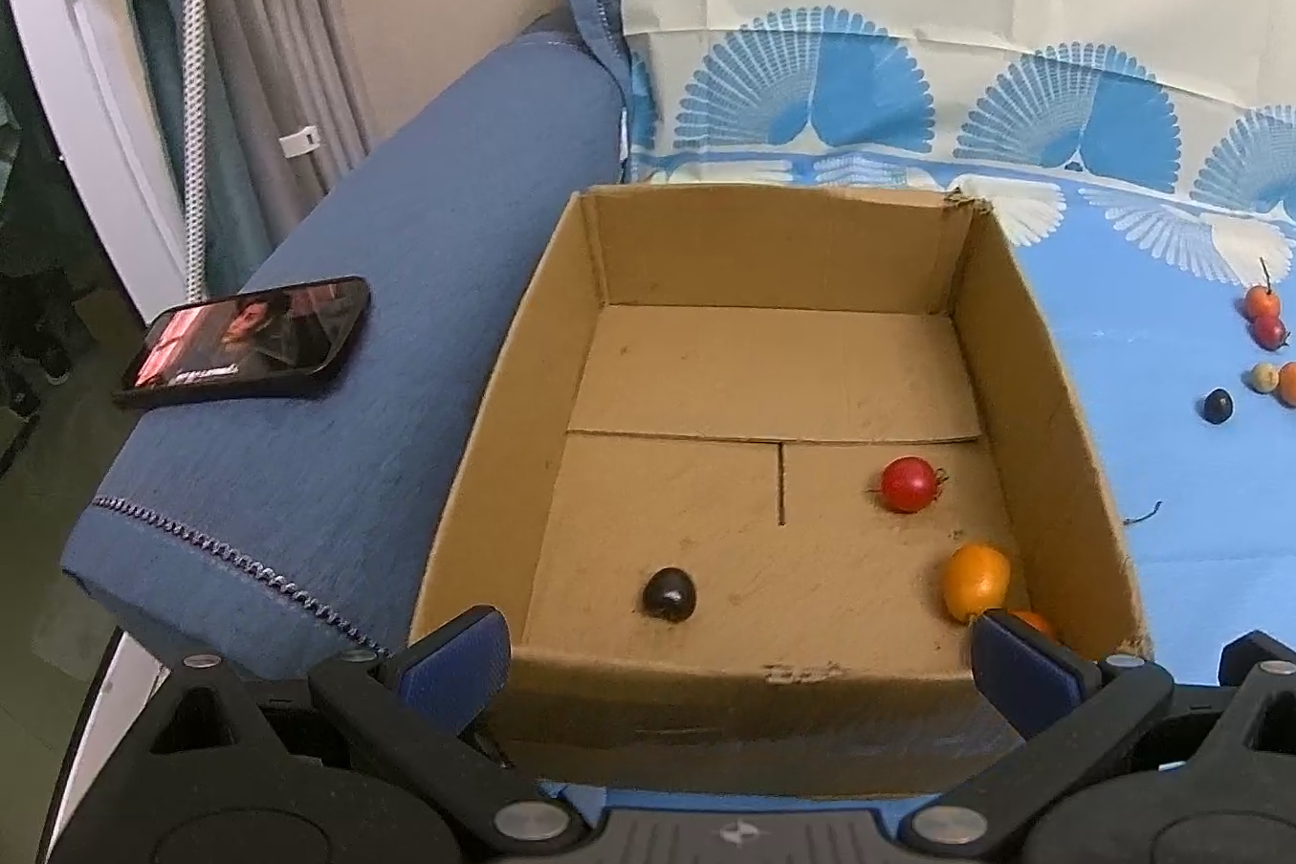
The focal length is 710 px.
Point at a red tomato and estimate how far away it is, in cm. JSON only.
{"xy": [911, 482], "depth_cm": 38.2}
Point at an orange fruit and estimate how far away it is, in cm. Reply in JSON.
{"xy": [975, 578], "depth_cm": 32.8}
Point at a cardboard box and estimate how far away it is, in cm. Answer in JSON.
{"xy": [714, 370], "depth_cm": 47.2}
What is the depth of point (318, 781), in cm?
5.8
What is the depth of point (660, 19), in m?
0.616
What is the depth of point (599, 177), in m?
0.583
